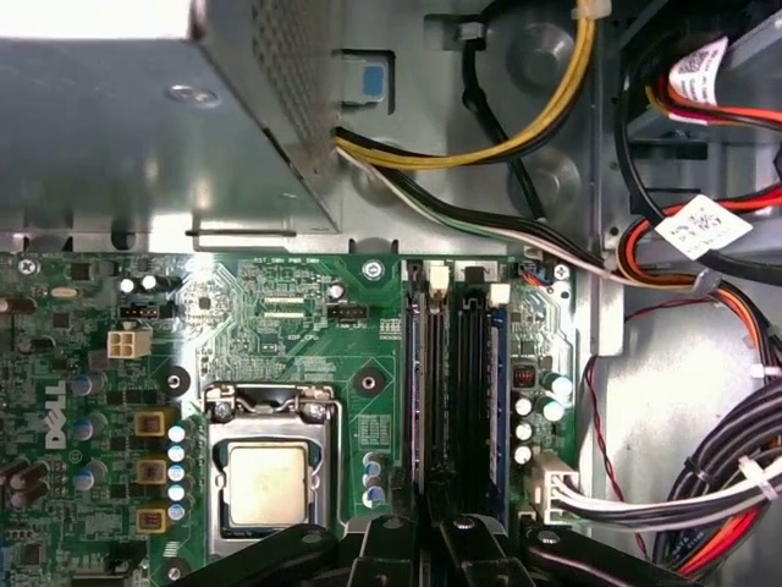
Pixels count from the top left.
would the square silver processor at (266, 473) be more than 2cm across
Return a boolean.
True

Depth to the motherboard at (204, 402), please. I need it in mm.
Approximately 183mm.

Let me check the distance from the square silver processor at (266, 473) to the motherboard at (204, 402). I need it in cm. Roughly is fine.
Approximately 4cm.

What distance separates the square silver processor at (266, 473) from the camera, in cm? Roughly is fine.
Approximately 18cm.

